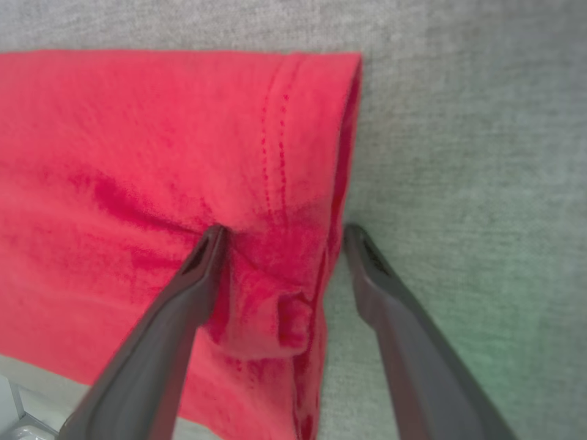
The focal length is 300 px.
Query: distance from camera to the spot at pixel <445, 248>?
Result: It's roughly 0.084 metres from the lens.
Query: How far back from the lens is the spot at pixel <233, 22>?
Result: Approximately 0.083 metres.
Query: What depth would a depth sensor at the camera report for the spot at pixel <486, 241>?
Result: Approximately 0.079 metres.
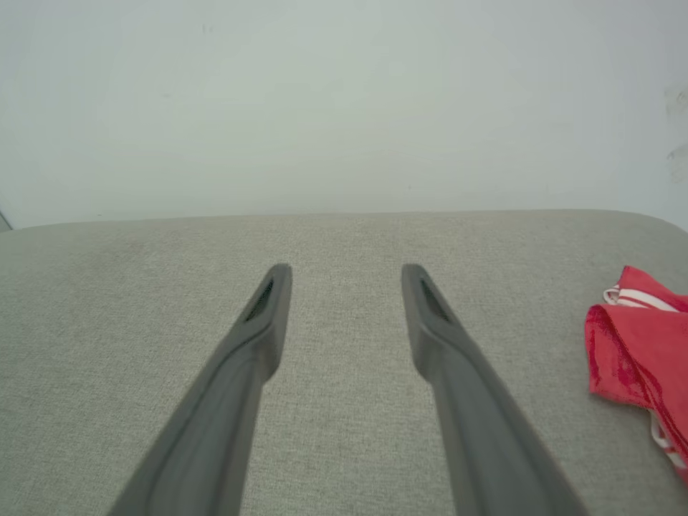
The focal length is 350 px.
Query: distance from camera to the spot at pixel <25, 411>?
Result: It's roughly 0.269 metres from the lens.
Query: How far back from the lens is the garment at <687, 373>?
Result: Approximately 0.218 metres.
Query: What depth would a depth sensor at the camera report for the cushion at <64, 344>?
Result: Approximately 0.323 metres.
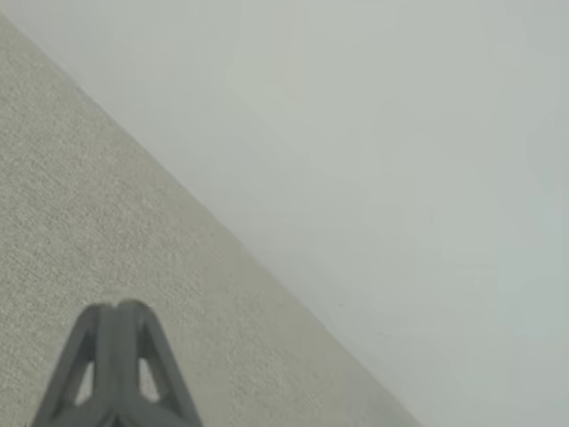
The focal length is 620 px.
Query: distance from camera to the spot at pixel <146, 197>?
Result: It's roughly 0.392 metres from the lens.
Query: How far back from the lens is the spot at pixel <336, 175>?
Result: Approximately 0.674 metres.
Query: What depth would a depth sensor at the camera report for the spot at pixel <360, 190>?
Result: Approximately 0.686 metres.
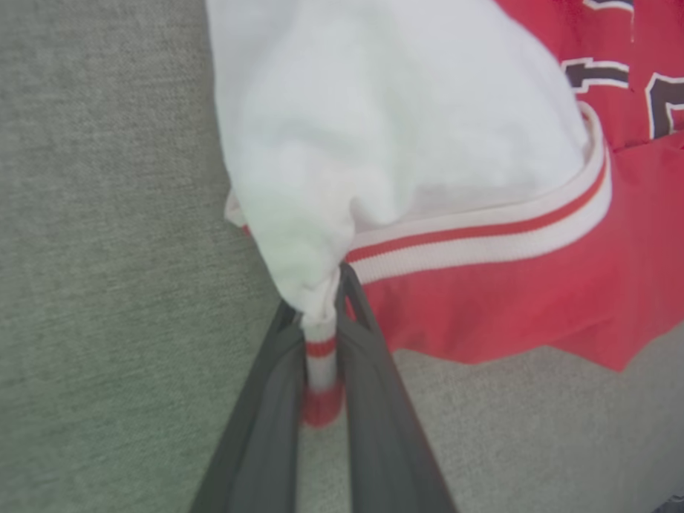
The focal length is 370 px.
Query: distance from camera to the spot at pixel <116, 272>?
Result: It's roughly 0.105 metres from the lens.
Query: How far back from the lens is the spot at pixel <623, 502>?
Result: Approximately 0.186 metres.
Query: What depth would a depth sensor at the camera report for the spot at pixel <16, 485>?
Result: Approximately 0.098 metres.
